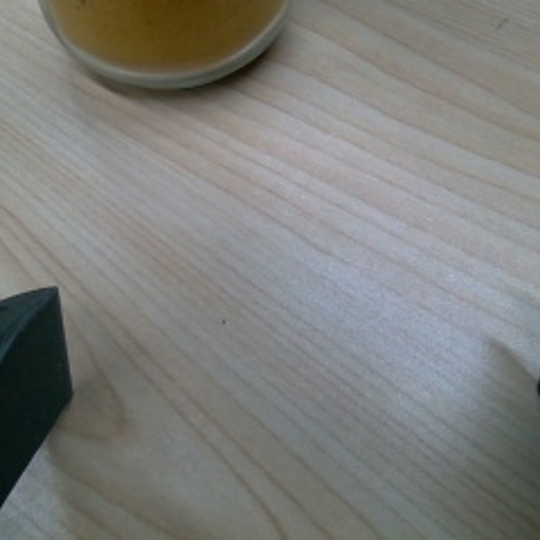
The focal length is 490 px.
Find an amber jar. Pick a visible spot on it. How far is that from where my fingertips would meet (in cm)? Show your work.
Where the fingertips would meet: pixel (296, 307), depth ≈ 11.2 cm
Amber jar: pixel (165, 34), depth ≈ 10.6 cm
Forward = object depth - fingertip depth = 10.6 - 11.2 = -0.6 cm
Right of the fingertips ≈ -2.9 cm
Down from the fingertips ≈ -6.0 cm
Distance = √(forward² + right² + down²) = √((-0.6)² + (-2.9)² + (-6.0)²) = 6.7 cm
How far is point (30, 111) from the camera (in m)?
0.12
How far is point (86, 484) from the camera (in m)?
0.09
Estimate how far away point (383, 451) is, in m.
0.09
